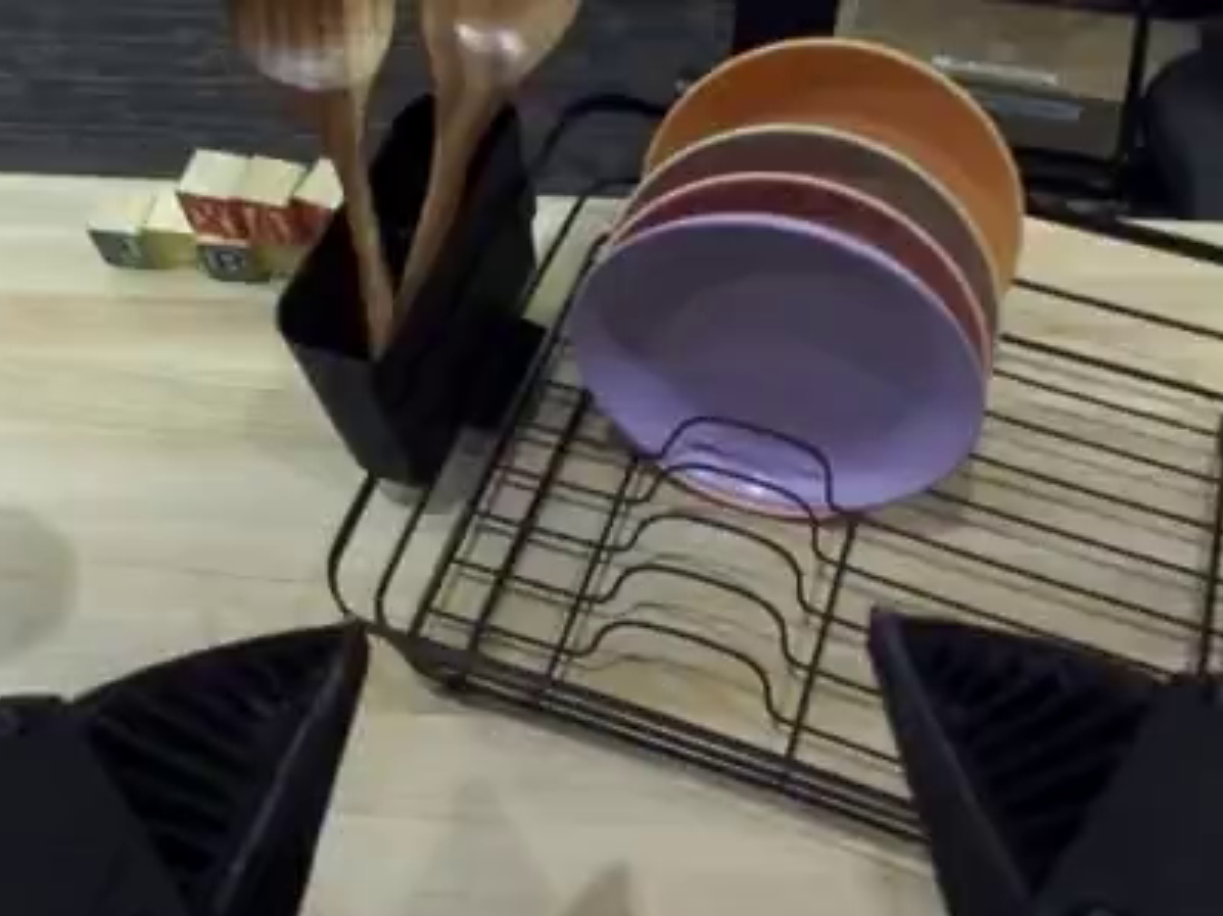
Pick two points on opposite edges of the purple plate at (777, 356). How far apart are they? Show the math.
Physical size ≈ 17.3 cm
Edges: (580, 299), (979, 431)
Apparent size = √((979 − 580)² + (431 − 299)²) = 420 px
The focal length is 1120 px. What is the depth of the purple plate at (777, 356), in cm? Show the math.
Depth = focal length × physical size ÷ apparent size = 1120 × 17.3 ÷ 420 = 46.1 cm
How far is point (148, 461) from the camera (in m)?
0.565
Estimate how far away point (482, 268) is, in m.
0.500
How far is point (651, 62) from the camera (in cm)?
195.3
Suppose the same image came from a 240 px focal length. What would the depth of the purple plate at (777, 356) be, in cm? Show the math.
Depth = focal length × physical size ÷ apparent size = 240 × 17.3 ÷ 420 = 9.9 cm
